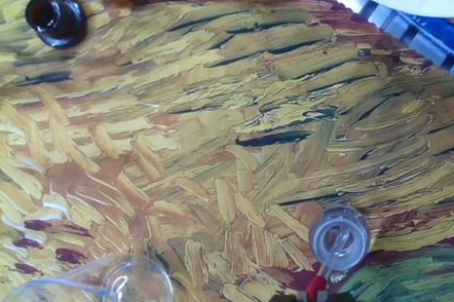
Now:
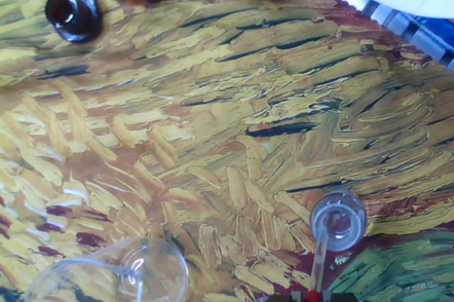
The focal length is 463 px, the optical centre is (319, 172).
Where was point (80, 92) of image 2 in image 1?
[62, 100]
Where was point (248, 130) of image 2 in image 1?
[238, 140]
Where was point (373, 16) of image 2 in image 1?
[370, 19]
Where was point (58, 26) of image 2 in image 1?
[39, 30]
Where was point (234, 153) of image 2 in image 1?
[223, 164]
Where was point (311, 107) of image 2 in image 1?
[305, 115]
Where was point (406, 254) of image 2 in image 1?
[407, 272]
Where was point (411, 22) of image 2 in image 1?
[410, 24]
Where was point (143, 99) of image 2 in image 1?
[127, 106]
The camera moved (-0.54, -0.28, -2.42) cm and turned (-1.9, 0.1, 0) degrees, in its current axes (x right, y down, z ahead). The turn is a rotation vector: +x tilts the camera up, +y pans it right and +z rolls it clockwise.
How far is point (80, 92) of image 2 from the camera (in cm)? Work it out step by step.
Same point in image 1: (62, 100)
Lens distortion: small
With the camera's turn undone = (62, 100) rotated by (1.9, -0.1, 0) degrees = (59, 84)
Disparity in x = 59 − 80 = -21 px
Pixels from centre = 59 − 319 = -260 px
Depth = (focal length × move right − pixels from centre × move ahead) / disparity = (463 × (-0.54) − (-260) × (-2.42)) / (-21) = (-250.02 − 629.2) / (-21) = -879.22 / (-21) = 41.9 cm
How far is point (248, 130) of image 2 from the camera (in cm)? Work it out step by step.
Same point in image 1: (238, 140)
Lens distortion: small
With the camera's turn undone = (238, 140) rotated by (1.9, -0.1, 0) degrees = (237, 125)
Disparity in x = 237 − 248 = -11 px
Pixels from centre = 237 − 319 = -82 px
Depth = (focal length × move right − pixels from centre × move ahead) / disparity = (463 × (-0.54) − (-82) × (-2.42)) / (-11) = (-250.02 − 198.44) / (-11) = -448.46 / (-11) = 40.8 cm
